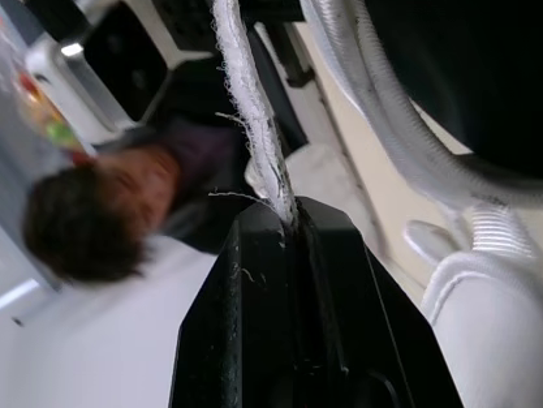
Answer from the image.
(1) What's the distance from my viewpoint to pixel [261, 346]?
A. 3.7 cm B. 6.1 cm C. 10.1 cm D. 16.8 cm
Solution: B
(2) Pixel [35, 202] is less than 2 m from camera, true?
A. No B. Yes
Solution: B
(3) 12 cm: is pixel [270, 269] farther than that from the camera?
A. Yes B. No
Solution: B
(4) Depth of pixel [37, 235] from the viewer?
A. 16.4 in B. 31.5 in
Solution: B
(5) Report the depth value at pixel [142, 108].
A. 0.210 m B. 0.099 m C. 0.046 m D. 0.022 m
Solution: A
